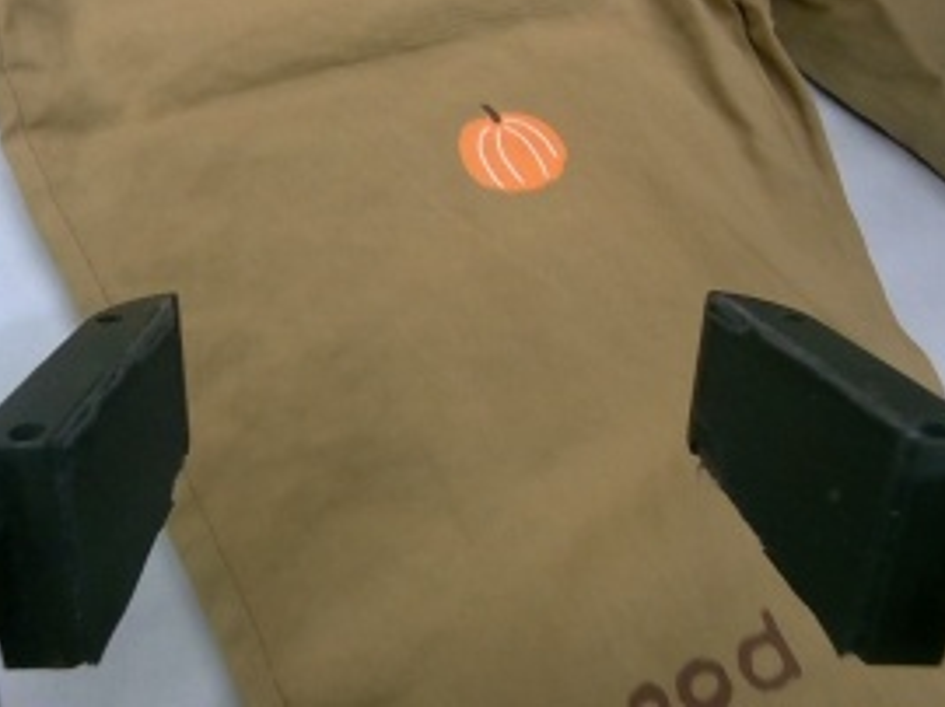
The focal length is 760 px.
**Question:** What width must the gripper clear to close on the pumpkin?
[A] 0.052 meters [B] 0.026 meters
**Answer:** [B]

**Question:** Tell me how far into the scene the pumpkin sits, measured from the camera.
[A] 0.272 meters [B] 0.184 meters
**Answer:** [B]

